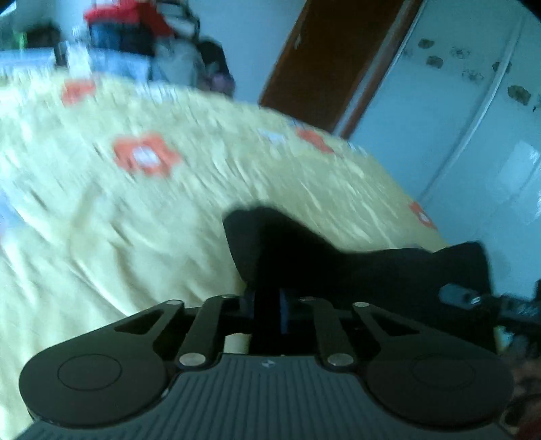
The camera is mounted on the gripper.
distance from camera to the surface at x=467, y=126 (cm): 70
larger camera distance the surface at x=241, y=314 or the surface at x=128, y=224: surface at x=128, y=224
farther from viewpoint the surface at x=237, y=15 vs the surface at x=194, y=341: surface at x=237, y=15
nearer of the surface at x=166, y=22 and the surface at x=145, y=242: surface at x=145, y=242
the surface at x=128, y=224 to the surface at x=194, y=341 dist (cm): 17
